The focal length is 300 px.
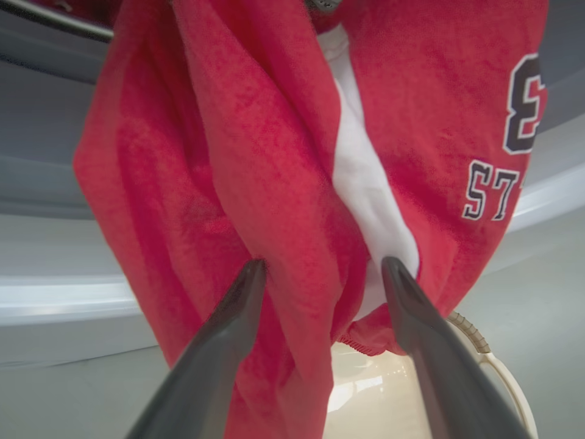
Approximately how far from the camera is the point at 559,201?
14.2 cm

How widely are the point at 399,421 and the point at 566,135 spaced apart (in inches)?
13.03

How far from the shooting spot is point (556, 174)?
138 millimetres

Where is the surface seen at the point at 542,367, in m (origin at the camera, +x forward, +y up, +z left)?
(0.392, -0.214, -0.358)

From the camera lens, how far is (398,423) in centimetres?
32.0

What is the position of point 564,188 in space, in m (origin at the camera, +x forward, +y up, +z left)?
(0.138, 0.016, -0.139)

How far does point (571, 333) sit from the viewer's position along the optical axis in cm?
42.1

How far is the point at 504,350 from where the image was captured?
0.398m

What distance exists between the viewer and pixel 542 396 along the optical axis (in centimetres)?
37.4

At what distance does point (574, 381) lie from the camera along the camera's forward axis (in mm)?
387

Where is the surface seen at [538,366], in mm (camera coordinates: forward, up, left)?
(393, -212, -353)

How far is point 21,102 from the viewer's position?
4.41 inches

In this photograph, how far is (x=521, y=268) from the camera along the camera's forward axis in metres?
0.462
